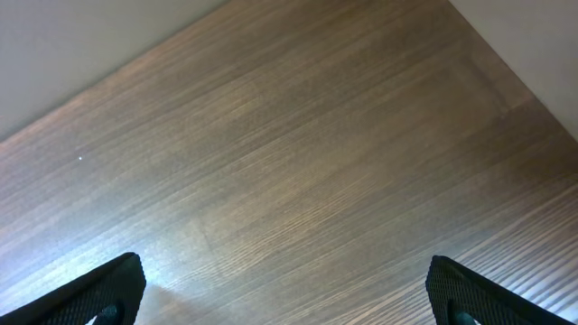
- Let me know the depth of point (x=32, y=264). Spell it out.
- Seventeen inches
- Is it more than 20 inches from the camera to point (x=357, y=267)?
- Nope
- Which has the larger depth value, point (x=127, y=80) or point (x=280, y=177)?
- Point (x=127, y=80)
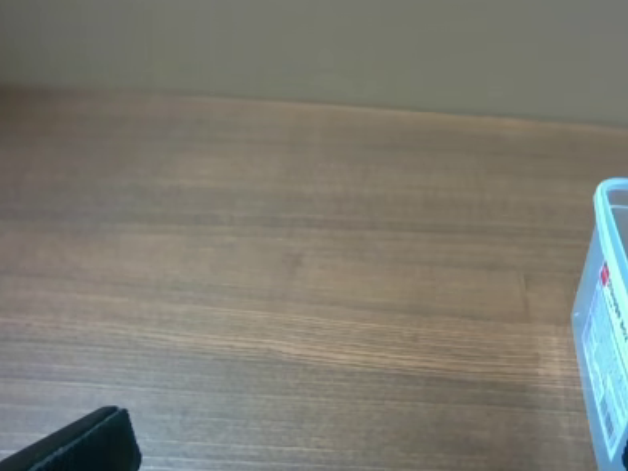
- Let me know the depth of point (x=382, y=380). Spell it out.
- Twelve inches
- Is it more than 5.7 inches from the camera to point (x=499, y=391)?
- Yep
- Which has the larger depth value, point (x=515, y=178) or point (x=295, y=74)?
- Point (x=295, y=74)
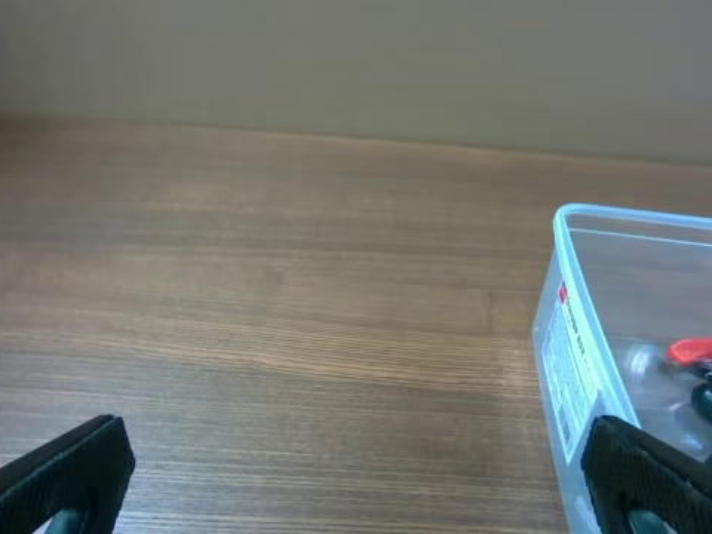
- Let me know the depth of point (x=570, y=335). Spell it out.
- Ten inches
- Is it more than 7 inches from the camera to point (x=656, y=426)?
- Yep
- Which has the larger depth value, point (x=330, y=221) or point (x=295, y=156)?
- Point (x=295, y=156)
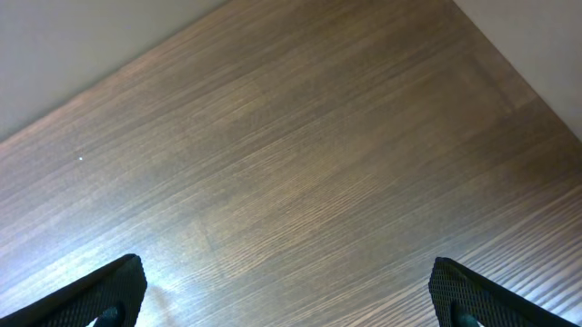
- Let me know the depth of point (x=320, y=173). Spell it out.
- Sixteen inches
- Is it more than 9 inches from the camera to point (x=78, y=83)?
- Yep
